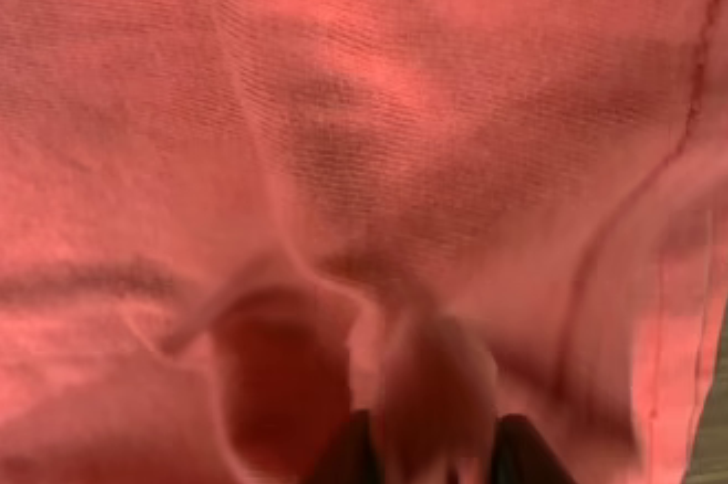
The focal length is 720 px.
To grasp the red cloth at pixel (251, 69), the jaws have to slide left.
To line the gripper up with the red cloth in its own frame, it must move 4.3 centimeters up.
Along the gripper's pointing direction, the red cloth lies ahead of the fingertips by 2.9 centimeters.
